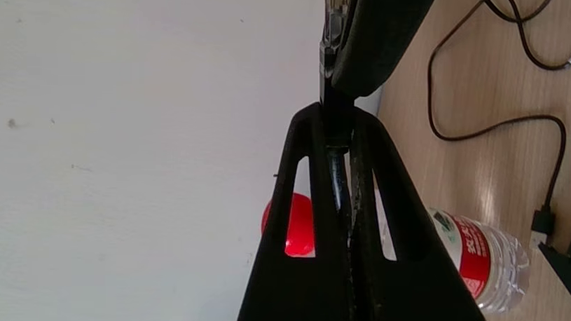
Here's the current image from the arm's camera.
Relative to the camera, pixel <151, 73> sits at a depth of 0.37 m.
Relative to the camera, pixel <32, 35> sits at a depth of 0.33 m.
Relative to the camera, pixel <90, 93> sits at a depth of 0.35 m.
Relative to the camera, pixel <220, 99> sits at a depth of 0.41 m.
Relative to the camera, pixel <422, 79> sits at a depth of 0.47 m.
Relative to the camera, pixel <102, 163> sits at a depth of 0.35 m.
